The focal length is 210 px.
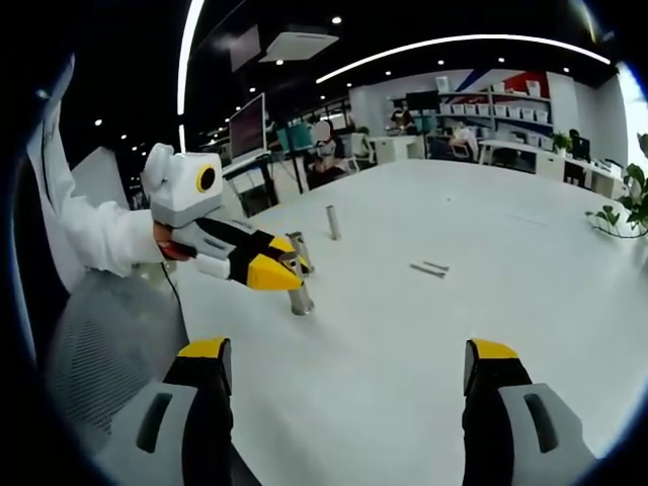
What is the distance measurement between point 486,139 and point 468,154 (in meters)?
1.09

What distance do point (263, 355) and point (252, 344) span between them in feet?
0.08

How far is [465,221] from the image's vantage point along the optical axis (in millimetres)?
369

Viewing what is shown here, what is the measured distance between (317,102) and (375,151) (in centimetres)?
182.9

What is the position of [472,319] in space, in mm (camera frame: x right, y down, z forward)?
(143, 76, 186)

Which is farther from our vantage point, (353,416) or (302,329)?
(302,329)

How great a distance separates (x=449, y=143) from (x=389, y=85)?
273.2 centimetres

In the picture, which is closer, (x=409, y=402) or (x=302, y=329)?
(x=409, y=402)

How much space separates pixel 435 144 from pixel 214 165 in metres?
4.43

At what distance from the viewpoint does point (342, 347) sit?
0.20 metres

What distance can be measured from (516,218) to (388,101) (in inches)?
235.19

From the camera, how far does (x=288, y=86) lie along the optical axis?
1597 millimetres

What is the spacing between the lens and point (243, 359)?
0.20 meters

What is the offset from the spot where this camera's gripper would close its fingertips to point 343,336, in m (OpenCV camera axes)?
(0.003, 0.030, 0.083)

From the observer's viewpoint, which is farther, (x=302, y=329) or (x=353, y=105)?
(x=353, y=105)

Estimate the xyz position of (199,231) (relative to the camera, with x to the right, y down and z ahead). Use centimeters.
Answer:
(-13.0, -1.6, 17.4)

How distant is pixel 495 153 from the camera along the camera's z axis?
9.341 feet

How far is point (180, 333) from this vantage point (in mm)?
246

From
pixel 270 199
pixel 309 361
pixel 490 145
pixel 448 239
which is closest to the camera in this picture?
pixel 309 361

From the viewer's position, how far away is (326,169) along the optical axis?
8.034 feet

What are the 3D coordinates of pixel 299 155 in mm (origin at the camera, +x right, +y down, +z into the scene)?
(-350, -862, 1858)

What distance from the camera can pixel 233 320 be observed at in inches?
10.00

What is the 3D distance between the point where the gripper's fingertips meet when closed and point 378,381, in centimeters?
7.0

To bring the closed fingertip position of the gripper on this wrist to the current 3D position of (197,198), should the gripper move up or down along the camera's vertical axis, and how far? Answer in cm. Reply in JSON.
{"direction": "up", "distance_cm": 10.8}

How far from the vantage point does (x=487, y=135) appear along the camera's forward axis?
3427mm

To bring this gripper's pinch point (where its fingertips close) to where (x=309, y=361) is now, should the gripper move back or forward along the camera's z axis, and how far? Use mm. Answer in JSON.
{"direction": "forward", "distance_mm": 62}

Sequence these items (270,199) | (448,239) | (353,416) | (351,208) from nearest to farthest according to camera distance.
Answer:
(353,416) < (448,239) < (351,208) < (270,199)
